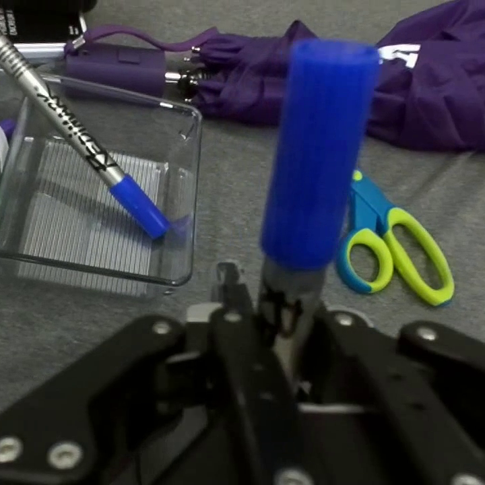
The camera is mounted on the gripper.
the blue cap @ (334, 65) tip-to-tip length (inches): 2.1
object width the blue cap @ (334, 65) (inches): 0.7
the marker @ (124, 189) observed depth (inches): 12.5
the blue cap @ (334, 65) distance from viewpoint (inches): 4.0
